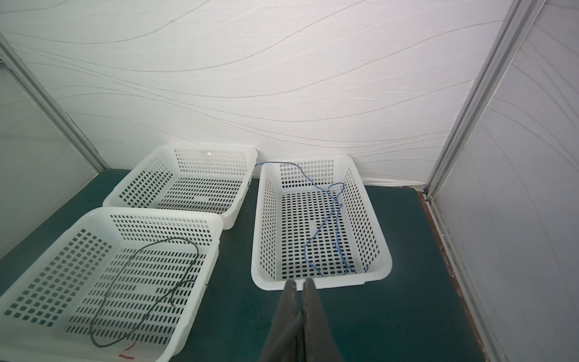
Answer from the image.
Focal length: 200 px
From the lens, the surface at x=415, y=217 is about 56.7 cm away.
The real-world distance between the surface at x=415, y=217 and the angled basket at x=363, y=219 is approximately 19.2 cm.
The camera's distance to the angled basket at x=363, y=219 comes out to 47.9 cm.
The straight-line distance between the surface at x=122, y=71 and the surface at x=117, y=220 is 36.5 cm.
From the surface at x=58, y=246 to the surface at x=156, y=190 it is 24.3 cm.
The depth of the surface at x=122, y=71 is 53.6 cm.
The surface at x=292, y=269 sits 47.3 cm from the camera.
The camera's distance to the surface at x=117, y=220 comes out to 49.4 cm.
